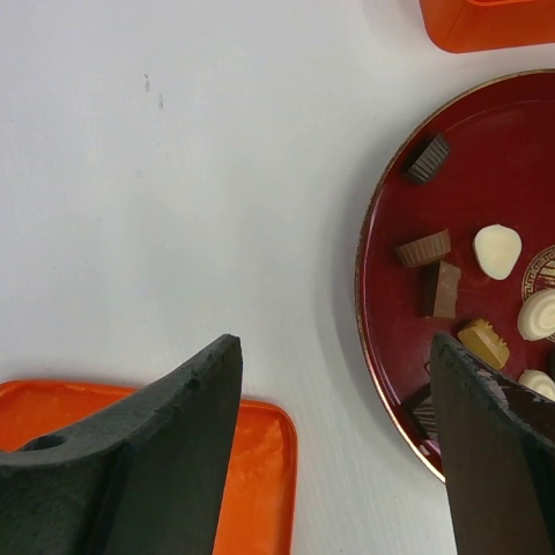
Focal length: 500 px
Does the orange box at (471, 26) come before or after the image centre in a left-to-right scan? After
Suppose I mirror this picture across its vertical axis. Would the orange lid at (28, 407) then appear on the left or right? Right
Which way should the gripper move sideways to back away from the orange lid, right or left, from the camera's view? Right
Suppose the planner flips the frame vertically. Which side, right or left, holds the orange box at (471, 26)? Right
